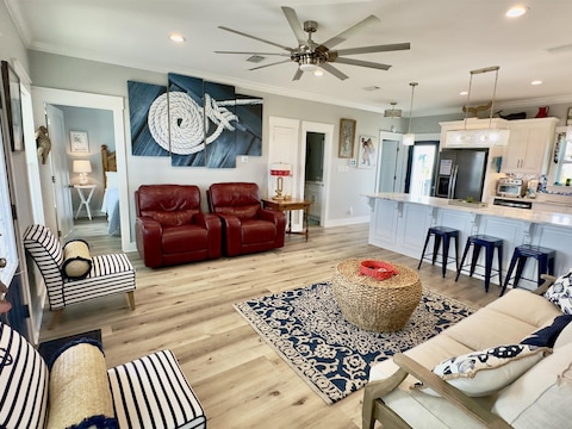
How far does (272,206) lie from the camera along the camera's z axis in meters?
5.19

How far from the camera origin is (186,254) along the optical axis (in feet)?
13.1

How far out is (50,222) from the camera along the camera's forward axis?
386cm

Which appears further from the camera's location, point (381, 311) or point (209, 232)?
point (209, 232)

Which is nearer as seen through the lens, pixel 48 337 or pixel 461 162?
pixel 48 337

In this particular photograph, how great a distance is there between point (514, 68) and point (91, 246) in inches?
246

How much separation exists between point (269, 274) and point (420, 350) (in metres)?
2.32

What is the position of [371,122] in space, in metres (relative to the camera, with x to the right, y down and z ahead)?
(1.90, -2.04, 6.84)

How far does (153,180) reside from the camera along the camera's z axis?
4.60m

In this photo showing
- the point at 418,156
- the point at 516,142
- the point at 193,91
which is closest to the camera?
the point at 193,91

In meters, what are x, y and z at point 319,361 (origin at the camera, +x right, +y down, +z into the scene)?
(0.24, 1.05, 2.21)

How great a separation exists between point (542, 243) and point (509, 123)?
309 centimetres

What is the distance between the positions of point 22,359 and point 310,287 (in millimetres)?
2579

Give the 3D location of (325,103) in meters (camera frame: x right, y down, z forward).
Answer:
(0.79, -2.17, 6.06)

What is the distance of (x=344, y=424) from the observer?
1.71 meters

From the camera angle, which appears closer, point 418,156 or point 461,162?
point 461,162

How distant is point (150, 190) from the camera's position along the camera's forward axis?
14.2 ft

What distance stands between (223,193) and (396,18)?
10.6 feet

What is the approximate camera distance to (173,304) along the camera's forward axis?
9.90 feet

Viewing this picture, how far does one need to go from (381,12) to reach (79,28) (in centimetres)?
289

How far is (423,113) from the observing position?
23.2ft

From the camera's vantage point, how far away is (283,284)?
3.52 metres

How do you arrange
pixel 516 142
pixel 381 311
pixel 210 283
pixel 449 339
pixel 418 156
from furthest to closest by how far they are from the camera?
1. pixel 418 156
2. pixel 516 142
3. pixel 210 283
4. pixel 381 311
5. pixel 449 339
